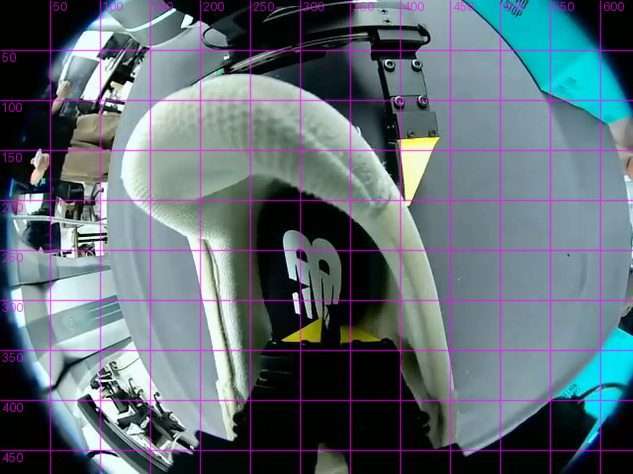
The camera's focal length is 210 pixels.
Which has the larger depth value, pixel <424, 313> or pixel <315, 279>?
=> Between pixel <315, 279> and pixel <424, 313>, the one that lies farther from the camera is pixel <315, 279>.
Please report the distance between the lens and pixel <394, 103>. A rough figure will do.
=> Pixel <394, 103> has a depth from the camera of 8 cm.
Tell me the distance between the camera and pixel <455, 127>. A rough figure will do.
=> The picture puts pixel <455, 127> at a depth of 11 cm.
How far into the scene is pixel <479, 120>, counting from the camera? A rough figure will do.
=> Measured from the camera, pixel <479, 120> is 11 cm away.
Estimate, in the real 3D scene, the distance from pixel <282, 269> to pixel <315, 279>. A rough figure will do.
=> Measured point to point, pixel <282, 269> and pixel <315, 279> are 2 cm apart.
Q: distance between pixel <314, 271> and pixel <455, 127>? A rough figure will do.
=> The real-world distance between pixel <314, 271> and pixel <455, 127> is approximately 14 cm.
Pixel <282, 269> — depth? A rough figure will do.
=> The distance between the lens and pixel <282, 269> is 12 cm.
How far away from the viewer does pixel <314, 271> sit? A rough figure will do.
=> The camera sees pixel <314, 271> at a depth of 12 cm.
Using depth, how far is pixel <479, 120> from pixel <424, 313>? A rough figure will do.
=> The distance from pixel <479, 120> to pixel <424, 313> is 14 cm.
